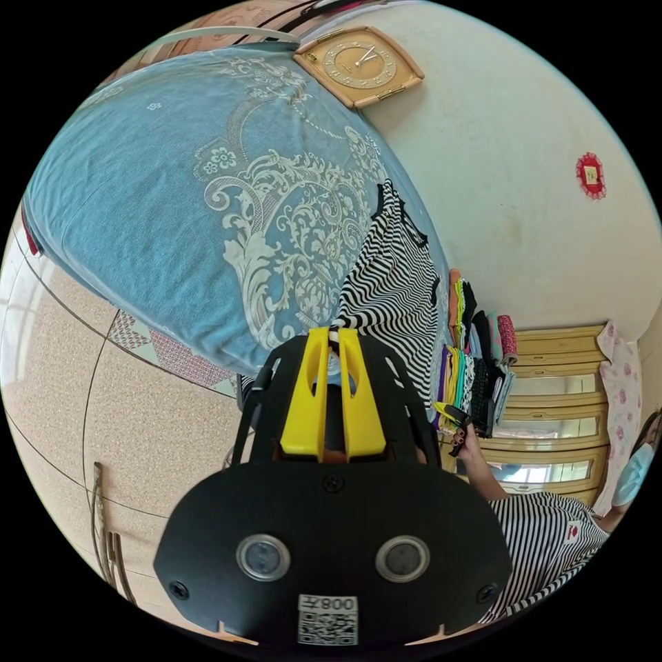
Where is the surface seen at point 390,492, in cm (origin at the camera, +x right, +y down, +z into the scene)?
(1.7, 4.5, 4.4)

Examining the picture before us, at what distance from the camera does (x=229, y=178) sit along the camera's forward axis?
0.586 feet

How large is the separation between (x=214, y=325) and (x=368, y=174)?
574 millimetres

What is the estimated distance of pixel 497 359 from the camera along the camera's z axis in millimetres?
1096

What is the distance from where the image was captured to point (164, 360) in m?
0.507

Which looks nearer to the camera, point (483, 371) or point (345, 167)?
point (345, 167)

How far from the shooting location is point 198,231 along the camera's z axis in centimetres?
15.8

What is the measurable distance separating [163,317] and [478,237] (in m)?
1.372

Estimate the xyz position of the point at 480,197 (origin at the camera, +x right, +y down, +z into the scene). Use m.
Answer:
(0.745, -0.698, 0.648)

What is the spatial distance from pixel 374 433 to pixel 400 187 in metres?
0.860

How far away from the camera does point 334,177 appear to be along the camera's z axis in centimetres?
33.2

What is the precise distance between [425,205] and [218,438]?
146.9 centimetres

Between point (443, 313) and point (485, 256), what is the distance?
57.5 centimetres

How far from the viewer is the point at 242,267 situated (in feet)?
0.648

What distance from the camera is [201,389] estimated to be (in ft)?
1.958

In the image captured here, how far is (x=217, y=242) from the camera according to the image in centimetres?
17.5

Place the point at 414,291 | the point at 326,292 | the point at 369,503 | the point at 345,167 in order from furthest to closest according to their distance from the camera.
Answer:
1. the point at 414,291
2. the point at 345,167
3. the point at 326,292
4. the point at 369,503

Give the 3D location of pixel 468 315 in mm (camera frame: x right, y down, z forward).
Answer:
(803, -123, 983)

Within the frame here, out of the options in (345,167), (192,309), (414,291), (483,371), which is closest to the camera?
(192,309)

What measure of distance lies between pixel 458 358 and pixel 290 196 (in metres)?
0.946

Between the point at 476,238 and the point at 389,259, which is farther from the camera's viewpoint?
the point at 476,238

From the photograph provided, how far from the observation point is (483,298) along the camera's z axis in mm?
1268

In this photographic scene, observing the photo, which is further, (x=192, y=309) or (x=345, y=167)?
(x=345, y=167)
